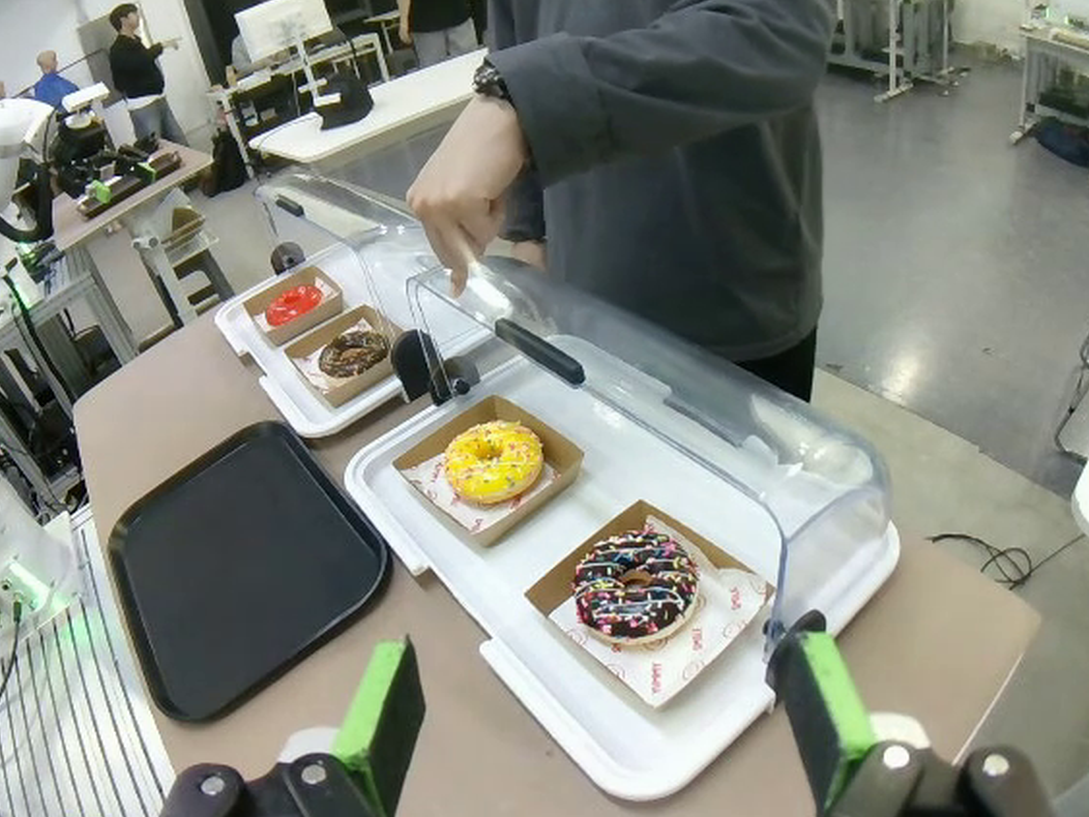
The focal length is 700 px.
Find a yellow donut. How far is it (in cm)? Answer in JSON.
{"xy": [492, 461], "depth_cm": 62.1}
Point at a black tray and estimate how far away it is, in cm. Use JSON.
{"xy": [242, 562], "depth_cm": 63.5}
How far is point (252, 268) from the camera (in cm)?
324.8
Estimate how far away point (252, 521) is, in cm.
67.3
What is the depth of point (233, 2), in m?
4.559
